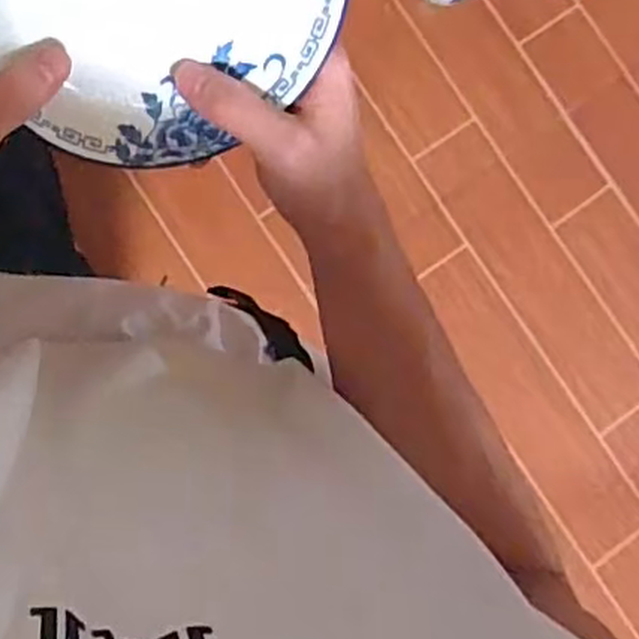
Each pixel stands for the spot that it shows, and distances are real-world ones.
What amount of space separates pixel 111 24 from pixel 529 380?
1328 millimetres

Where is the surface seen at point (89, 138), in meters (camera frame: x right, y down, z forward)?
(-0.103, -0.081, 0.357)

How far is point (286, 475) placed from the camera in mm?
359

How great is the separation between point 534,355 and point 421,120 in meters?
0.454

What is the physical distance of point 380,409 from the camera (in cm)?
46.1

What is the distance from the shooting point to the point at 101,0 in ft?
1.082

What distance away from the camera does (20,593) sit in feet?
0.809

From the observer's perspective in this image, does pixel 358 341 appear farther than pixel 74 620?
Yes

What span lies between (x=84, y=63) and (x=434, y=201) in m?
1.228

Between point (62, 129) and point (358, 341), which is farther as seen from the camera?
point (358, 341)

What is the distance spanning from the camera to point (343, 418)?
42.3cm

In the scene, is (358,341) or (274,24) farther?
(358,341)

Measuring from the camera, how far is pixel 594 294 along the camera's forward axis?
5.228 feet

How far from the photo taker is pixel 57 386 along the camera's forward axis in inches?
15.61

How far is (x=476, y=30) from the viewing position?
1541mm

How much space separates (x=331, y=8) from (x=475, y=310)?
125.0 centimetres

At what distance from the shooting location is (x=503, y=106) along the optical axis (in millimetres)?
1582

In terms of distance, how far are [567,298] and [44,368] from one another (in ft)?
4.220

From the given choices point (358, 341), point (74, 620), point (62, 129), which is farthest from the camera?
point (358, 341)

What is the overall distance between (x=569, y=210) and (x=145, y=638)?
147.6 cm

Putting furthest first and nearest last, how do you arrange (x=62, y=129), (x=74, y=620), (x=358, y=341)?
(x=358, y=341) > (x=62, y=129) > (x=74, y=620)

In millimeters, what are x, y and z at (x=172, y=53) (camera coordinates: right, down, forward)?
(-64, -117, 352)

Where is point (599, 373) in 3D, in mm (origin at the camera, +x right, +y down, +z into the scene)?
(467, 81, 1589)
